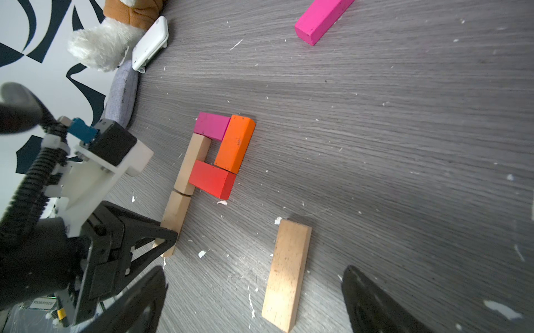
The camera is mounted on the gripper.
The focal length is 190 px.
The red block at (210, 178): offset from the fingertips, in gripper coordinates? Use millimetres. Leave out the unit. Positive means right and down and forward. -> (-57, 20, 127)
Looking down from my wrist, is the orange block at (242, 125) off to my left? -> yes
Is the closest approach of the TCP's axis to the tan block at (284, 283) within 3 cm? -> no
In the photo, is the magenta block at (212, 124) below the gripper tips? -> no
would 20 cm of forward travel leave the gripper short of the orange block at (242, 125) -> no
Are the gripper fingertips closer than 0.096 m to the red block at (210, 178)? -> no
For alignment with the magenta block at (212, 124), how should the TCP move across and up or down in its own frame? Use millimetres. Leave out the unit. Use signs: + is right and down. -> (-60, -28)
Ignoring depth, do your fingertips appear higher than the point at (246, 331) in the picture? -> yes
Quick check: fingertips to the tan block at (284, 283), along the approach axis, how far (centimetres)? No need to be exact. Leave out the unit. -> 3
